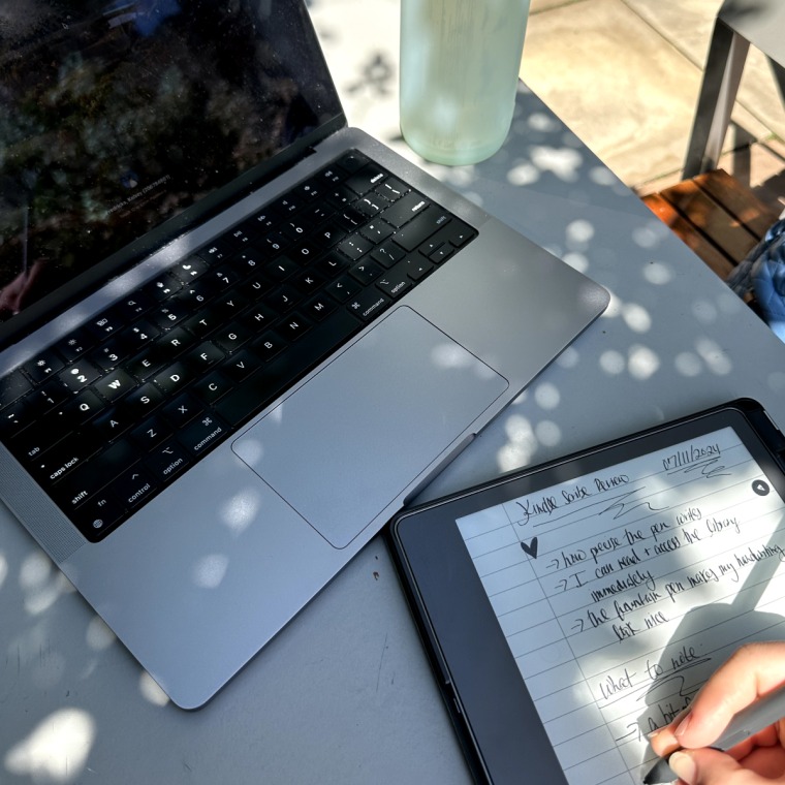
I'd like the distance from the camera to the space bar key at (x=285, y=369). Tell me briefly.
I'd say 0.58 m.
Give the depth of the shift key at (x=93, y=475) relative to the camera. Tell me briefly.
Estimated at 0.54 m.
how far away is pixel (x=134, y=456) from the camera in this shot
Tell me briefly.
I'd say 0.54 m.
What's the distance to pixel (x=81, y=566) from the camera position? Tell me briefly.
Somewhere near 0.52 m.
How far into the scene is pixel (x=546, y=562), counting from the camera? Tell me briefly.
Looks like 0.53 m.
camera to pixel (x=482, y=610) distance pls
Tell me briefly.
Looks like 0.52 m.
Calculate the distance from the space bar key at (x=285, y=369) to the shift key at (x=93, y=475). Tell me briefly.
I'd say 0.11 m.
